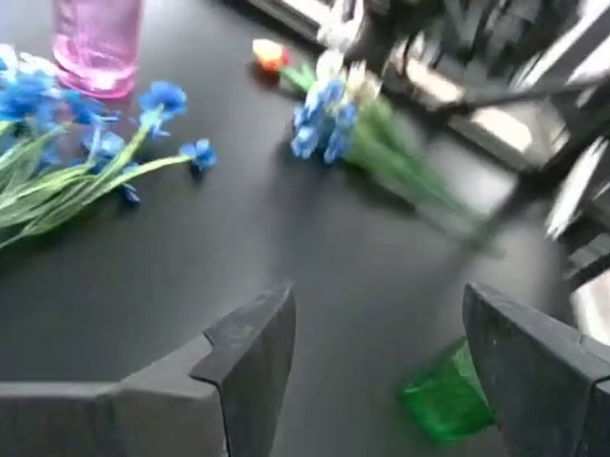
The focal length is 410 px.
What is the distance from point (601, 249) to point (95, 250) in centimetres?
80.0

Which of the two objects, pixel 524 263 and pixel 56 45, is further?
pixel 524 263

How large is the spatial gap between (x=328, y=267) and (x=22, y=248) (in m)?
0.218

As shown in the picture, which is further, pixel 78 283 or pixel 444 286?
pixel 444 286

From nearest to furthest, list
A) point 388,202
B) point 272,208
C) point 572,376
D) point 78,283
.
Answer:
point 572,376
point 78,283
point 272,208
point 388,202

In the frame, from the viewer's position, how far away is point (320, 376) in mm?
298

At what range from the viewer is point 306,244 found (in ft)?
1.213

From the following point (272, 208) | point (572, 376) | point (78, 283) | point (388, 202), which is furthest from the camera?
point (388, 202)

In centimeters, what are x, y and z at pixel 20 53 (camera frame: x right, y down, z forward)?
(-23.9, -14.8, 37.4)

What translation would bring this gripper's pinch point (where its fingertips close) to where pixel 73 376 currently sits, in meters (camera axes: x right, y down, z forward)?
(-0.150, 0.063, 0.135)

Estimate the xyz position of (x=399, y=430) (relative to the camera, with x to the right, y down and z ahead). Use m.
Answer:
(0.070, 0.149, 0.295)

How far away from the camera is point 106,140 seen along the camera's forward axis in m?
0.328

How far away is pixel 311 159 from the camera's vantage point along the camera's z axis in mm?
447

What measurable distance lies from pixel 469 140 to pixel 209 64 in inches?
16.02

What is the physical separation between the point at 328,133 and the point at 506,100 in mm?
325

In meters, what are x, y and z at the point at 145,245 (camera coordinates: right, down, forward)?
(-0.113, 0.012, 0.308)

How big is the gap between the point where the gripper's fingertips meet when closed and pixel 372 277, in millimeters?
274

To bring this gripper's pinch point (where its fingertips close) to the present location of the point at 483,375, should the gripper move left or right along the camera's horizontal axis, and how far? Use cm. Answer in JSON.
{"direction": "right", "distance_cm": 1.9}

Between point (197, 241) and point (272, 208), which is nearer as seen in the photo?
point (197, 241)

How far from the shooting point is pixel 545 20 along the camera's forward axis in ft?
1.292

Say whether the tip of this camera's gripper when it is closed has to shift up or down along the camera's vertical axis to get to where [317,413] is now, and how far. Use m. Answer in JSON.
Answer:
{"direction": "down", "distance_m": 0.107}

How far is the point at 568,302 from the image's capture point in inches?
18.83

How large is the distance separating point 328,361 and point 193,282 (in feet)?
0.376

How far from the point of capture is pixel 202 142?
369 millimetres

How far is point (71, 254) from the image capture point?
0.284 meters

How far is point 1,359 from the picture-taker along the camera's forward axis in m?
0.235

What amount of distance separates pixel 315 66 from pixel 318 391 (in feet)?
1.467
